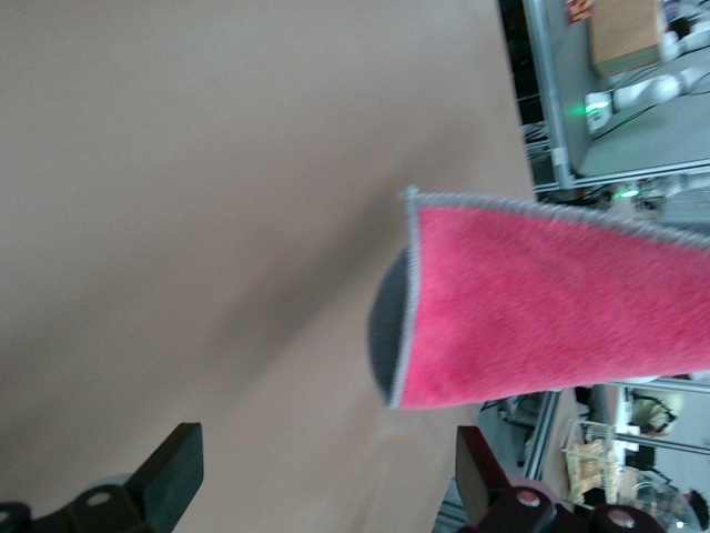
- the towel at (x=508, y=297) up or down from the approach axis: up
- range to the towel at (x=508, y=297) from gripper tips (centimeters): 15.0
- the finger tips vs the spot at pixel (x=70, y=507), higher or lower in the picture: higher
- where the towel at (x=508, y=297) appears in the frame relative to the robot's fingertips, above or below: above
